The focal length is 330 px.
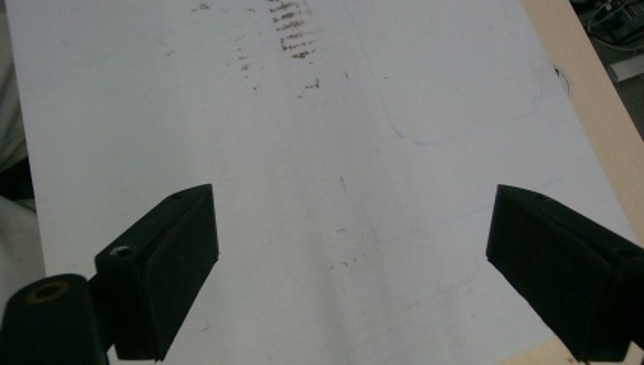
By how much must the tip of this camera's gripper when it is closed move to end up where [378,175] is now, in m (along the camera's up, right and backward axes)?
(0.012, 0.043, -0.183)

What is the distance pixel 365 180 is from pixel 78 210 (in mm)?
233

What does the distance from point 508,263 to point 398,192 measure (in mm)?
206

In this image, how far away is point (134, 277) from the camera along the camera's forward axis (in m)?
0.062

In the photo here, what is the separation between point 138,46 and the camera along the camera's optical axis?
294 millimetres

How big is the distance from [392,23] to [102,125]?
0.941ft

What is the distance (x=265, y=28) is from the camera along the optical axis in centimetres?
31.5

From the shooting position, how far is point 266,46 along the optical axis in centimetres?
31.0

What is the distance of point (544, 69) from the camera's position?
0.349 metres

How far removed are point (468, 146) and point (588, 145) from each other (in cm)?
13.3

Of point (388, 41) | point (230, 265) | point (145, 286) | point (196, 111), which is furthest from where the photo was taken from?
point (388, 41)

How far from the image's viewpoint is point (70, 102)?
274mm

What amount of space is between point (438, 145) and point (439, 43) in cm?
11.2

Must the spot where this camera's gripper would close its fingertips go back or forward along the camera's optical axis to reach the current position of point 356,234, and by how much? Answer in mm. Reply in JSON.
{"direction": "forward", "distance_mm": 168}

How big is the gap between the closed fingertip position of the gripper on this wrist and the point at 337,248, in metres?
0.170

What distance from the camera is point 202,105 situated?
289 millimetres

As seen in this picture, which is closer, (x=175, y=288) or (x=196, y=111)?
(x=175, y=288)

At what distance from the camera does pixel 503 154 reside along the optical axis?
318 mm

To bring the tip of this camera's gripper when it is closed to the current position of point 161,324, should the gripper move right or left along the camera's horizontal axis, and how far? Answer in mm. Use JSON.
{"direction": "left", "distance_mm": 42}

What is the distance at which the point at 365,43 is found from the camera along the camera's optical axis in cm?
32.6

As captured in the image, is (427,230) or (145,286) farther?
(427,230)

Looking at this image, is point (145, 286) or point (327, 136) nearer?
point (145, 286)

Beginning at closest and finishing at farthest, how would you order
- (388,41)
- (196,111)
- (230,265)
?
(230,265)
(196,111)
(388,41)

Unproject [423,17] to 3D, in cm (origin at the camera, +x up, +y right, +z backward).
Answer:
(17.2, 10.6, -34.3)

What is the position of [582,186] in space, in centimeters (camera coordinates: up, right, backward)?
(-0.4, 25.7, -32.2)

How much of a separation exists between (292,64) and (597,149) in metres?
0.339

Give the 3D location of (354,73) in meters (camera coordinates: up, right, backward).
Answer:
(0.104, 0.032, -0.316)
